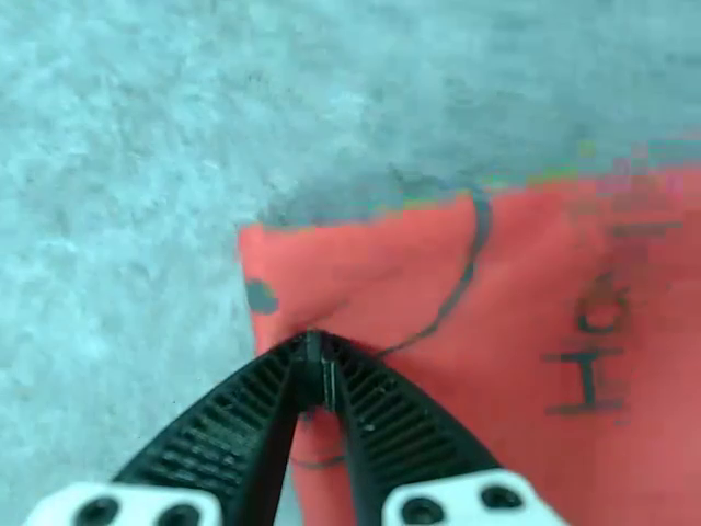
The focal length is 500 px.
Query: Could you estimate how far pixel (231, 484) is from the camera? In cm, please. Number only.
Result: 8.0
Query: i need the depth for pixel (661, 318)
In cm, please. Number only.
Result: 12.0
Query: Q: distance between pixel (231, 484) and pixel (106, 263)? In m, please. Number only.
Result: 0.074
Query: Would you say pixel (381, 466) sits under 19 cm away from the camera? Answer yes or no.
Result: Yes
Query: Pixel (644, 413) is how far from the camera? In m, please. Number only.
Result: 0.125
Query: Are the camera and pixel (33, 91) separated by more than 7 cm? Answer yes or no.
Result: Yes
